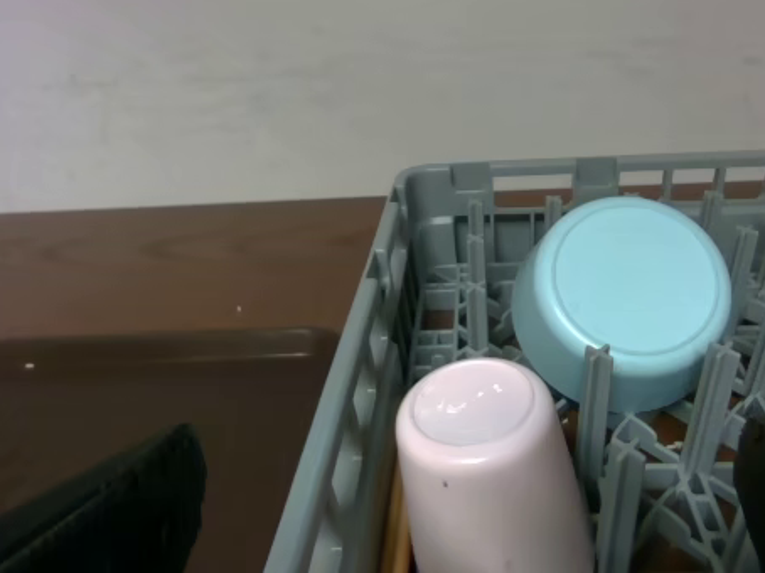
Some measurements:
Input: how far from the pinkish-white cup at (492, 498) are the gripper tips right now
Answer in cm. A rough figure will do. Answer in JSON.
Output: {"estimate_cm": 9}
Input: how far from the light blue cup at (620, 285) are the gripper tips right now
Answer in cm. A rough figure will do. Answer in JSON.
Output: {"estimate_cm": 19}
